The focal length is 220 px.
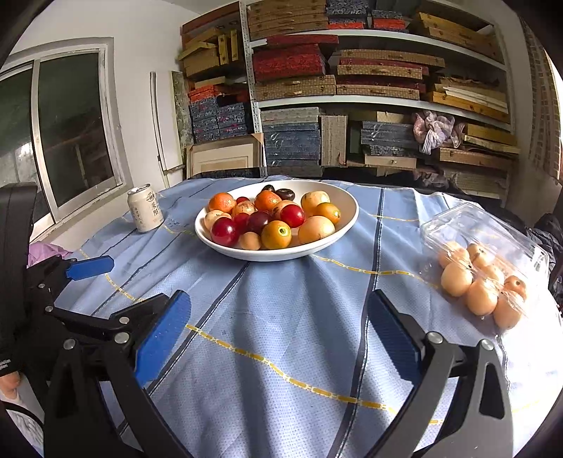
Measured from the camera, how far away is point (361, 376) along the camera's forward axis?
0.431ft

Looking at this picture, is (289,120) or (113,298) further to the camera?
(289,120)

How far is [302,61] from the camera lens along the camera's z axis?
96.9 centimetres

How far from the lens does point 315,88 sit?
110.6 centimetres

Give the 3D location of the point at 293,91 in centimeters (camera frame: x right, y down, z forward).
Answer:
(9.5, -88.5, 115.6)

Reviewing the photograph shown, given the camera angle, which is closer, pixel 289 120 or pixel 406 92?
pixel 406 92

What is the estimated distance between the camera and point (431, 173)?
3.529 feet

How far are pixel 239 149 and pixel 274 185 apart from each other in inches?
43.25

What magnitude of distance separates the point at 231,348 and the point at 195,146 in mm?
1680

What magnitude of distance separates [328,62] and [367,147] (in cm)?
70.5

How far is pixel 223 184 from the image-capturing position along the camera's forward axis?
0.619 meters

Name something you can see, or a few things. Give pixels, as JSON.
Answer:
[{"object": "open clear plastic box", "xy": [468, 225]}, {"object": "window", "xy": [70, 134]}]

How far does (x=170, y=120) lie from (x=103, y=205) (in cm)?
83.8

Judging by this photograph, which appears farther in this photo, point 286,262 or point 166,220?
point 166,220

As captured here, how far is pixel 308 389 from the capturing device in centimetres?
13.0

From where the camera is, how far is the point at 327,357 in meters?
0.154

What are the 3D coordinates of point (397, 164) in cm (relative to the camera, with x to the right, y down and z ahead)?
(75.1, -42.4, 116.6)

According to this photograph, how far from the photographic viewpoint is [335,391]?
0.410 feet
